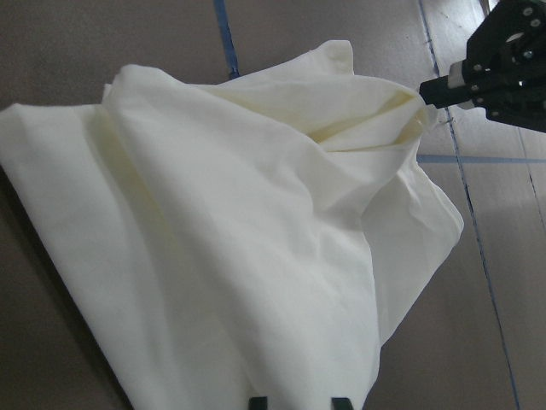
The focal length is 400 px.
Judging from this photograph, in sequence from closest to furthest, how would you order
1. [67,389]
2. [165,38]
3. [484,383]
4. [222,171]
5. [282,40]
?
[67,389]
[222,171]
[165,38]
[282,40]
[484,383]

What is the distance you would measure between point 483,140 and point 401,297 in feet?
1.233

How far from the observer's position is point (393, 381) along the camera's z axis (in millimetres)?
343

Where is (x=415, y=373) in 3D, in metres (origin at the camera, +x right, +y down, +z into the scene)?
(0.132, 0.154, 0.367)

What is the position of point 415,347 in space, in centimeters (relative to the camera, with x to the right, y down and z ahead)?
(13.4, 13.2, 37.4)

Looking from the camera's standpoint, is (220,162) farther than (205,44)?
No

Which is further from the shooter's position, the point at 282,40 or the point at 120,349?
the point at 282,40

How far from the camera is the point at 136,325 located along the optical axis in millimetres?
184

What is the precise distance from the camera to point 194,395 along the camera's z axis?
19.3 centimetres

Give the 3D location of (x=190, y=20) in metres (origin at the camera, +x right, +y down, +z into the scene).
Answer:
(-0.052, -0.117, 0.249)

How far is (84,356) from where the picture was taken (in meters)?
0.177

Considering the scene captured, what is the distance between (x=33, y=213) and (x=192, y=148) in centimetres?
7.6

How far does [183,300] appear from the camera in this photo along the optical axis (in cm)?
19.3

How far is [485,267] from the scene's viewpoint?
1.705 feet

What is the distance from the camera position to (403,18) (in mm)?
476

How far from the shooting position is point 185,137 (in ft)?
0.654

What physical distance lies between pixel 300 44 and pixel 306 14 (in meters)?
0.037

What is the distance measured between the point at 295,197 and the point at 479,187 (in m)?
0.419

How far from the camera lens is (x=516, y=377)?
1.731ft

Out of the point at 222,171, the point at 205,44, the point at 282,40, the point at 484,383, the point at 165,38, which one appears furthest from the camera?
the point at 484,383

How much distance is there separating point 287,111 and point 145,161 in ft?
0.372

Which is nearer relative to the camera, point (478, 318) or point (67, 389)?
point (67, 389)

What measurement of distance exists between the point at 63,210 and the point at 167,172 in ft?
0.154
